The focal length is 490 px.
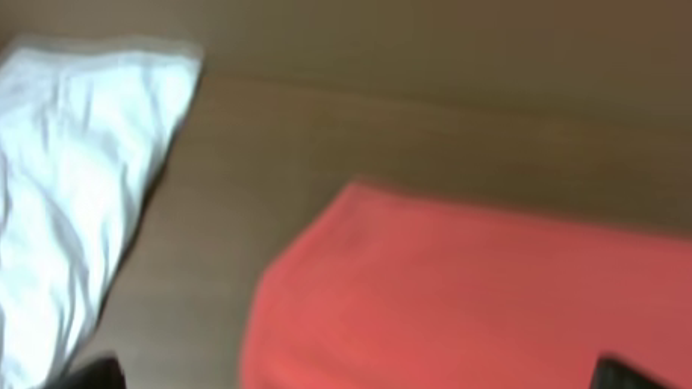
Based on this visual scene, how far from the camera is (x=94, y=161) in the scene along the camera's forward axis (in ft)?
1.229

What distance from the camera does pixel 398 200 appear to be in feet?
1.252

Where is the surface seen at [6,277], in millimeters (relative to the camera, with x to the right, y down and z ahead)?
(-222, 55, 324)

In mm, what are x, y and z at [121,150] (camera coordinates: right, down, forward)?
(-172, -33, 382)

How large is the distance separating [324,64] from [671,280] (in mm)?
315

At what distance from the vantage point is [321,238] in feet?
1.187

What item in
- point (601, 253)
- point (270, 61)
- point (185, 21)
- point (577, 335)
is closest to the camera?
point (577, 335)

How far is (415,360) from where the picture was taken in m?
0.316

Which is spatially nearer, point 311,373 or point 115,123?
point 311,373

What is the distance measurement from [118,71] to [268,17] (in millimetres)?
148

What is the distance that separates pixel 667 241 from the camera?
371 mm

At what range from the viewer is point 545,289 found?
1.133 feet

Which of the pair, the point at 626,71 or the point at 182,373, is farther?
the point at 626,71

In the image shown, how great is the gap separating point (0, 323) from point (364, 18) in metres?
0.313

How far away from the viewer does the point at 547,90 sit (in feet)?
1.309

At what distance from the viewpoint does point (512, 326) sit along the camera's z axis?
0.330 m

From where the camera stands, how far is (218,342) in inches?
12.51

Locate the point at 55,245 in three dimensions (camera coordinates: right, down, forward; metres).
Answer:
(-0.198, 0.035, 0.337)

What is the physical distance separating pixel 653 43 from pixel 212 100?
0.346m

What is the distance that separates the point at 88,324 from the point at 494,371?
0.862 ft

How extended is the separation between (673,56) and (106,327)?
0.438 meters

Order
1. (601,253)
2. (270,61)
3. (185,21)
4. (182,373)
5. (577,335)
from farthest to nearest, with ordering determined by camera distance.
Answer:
(270,61), (185,21), (601,253), (577,335), (182,373)

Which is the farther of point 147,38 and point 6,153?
point 147,38
